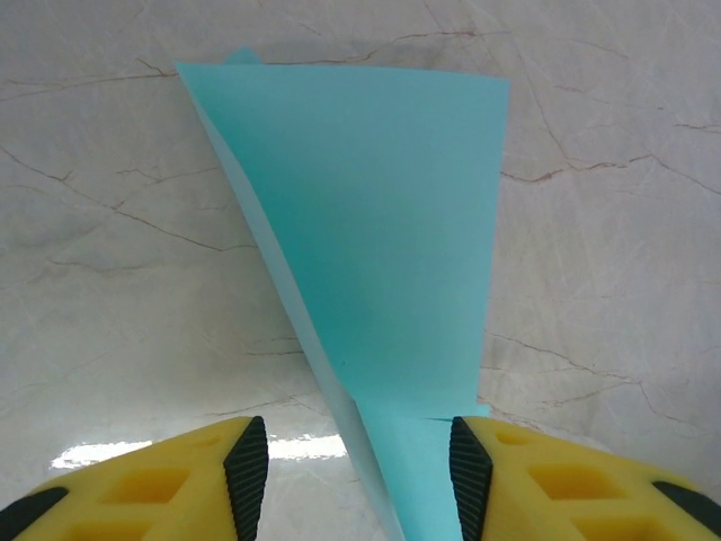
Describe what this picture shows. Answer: Two yellow gripper fingers with dark ridged pads reach toward a folded turquoise sheet of paper on a glossy grey marbled surface.
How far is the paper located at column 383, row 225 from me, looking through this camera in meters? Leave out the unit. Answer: 0.137
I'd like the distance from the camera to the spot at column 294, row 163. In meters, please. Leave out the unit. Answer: 0.132
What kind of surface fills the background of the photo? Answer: A shiny grey marbled surface with brownish veins
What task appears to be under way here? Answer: Folding or picking up a sheet of paper
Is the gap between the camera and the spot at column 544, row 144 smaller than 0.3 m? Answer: Yep.
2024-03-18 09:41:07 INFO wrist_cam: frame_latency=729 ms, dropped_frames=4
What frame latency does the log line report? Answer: 729 ms
